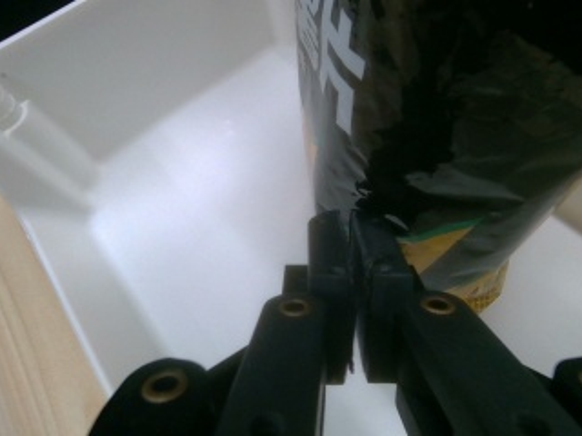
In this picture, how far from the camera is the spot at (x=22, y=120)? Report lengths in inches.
7.6 inches
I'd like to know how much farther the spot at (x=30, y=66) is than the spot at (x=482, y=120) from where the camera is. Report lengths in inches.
4.5 inches
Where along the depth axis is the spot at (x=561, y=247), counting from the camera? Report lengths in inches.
6.8 inches
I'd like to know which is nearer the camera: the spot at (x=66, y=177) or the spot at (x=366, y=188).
The spot at (x=366, y=188)
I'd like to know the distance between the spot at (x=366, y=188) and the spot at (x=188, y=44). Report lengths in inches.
7.4 inches
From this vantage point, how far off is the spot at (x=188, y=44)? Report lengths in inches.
9.1 inches
